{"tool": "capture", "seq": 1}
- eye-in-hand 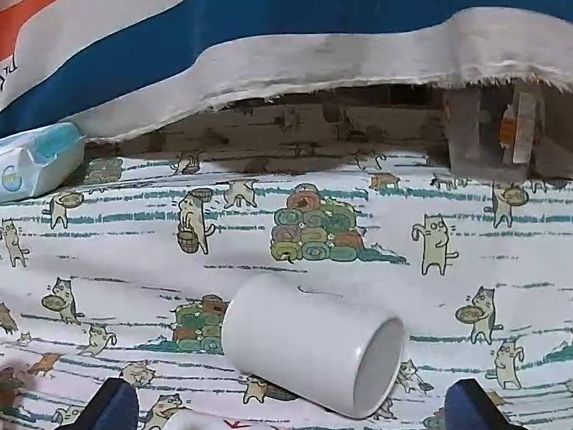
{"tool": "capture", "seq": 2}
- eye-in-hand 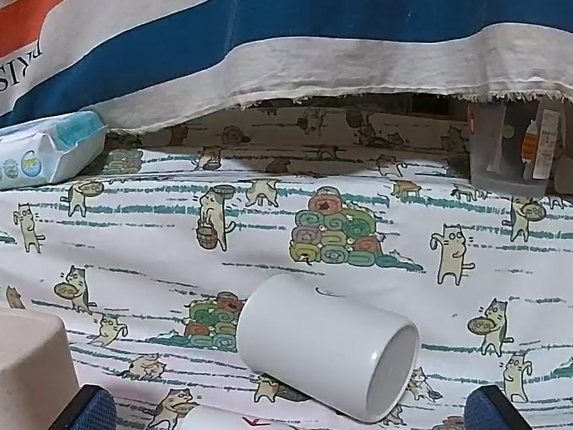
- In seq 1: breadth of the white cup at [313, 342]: 7 cm.
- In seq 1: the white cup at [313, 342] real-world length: 13 cm.
